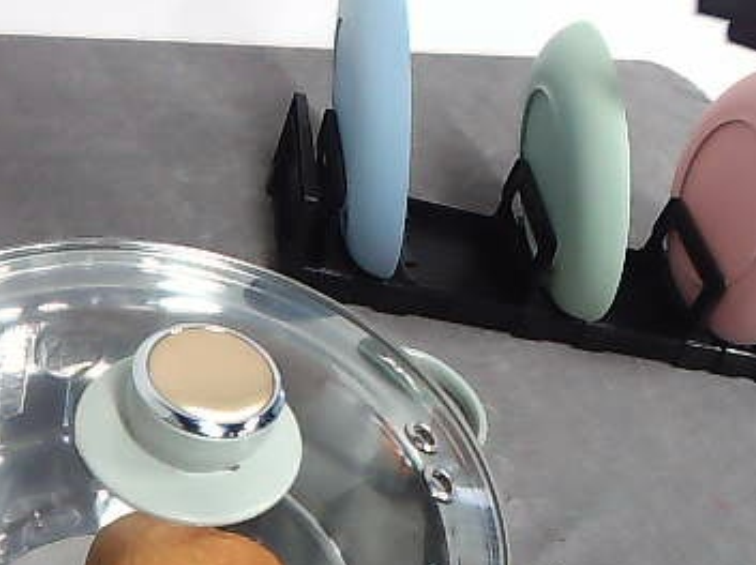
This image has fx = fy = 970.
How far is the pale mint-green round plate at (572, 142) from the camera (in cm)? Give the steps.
Actual size ≈ 19.4 cm
Edge pixels: (565, 27), (587, 320)
Size in the image = √((587 - 565)² + (320 - 27)²) = 294 px
Distance = focal length × actual size / size in the image = 970 × 19.4 / 294 = 64.0 cm
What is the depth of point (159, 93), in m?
0.754
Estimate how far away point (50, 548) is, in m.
0.429
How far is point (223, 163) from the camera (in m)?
0.719
